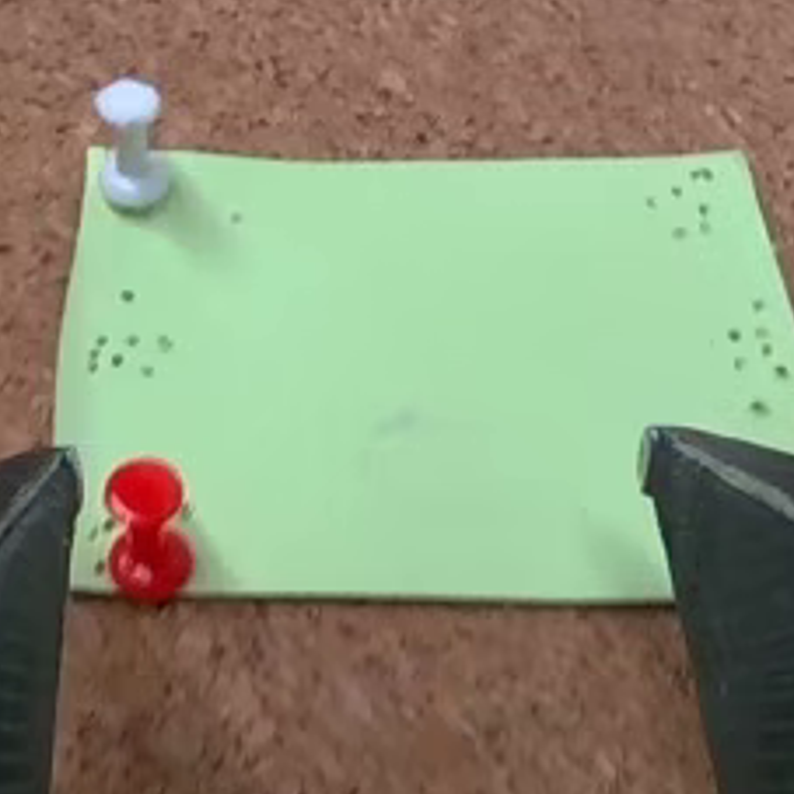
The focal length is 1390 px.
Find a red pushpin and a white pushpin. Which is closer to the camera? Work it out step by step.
Red pushpin: pixel (155, 564), depth ≈ 12.6 cm
White pushpin: pixel (138, 173), depth ≈ 14.7 cm
Compare the depths: 12.6 < 14.7
Closer: red pushpin
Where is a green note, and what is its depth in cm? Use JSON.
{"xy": [397, 372], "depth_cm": 14.3}
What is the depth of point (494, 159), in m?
0.160
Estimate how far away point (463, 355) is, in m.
0.145
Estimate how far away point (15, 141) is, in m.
0.157
